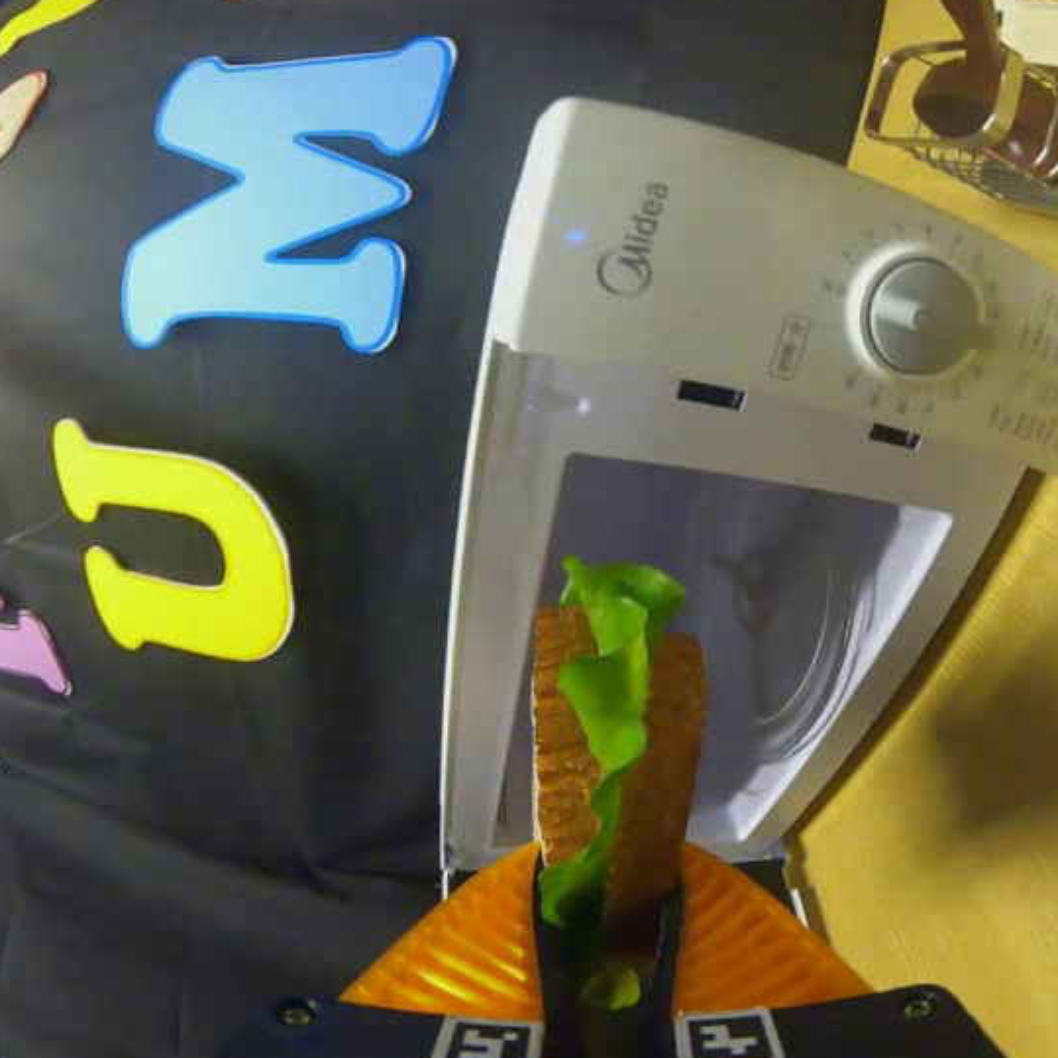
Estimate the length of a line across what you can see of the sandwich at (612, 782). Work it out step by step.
Actual size ≈ 3.1 cm
Edge pixels: (534, 782), (693, 782)
Size in the image = 693 - 534 = 159 px
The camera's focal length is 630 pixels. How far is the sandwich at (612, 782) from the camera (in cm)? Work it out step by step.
Depth = focal length × actual size / size in the image = 630 × 3.1 / 159 = 12.3 cm
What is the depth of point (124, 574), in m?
0.559
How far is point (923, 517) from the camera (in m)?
0.257
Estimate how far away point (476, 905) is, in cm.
10.1
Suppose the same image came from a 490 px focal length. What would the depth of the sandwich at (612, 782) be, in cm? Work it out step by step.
Depth = focal length × actual size / size in the image = 490 × 3.1 / 159 = 9.6 cm
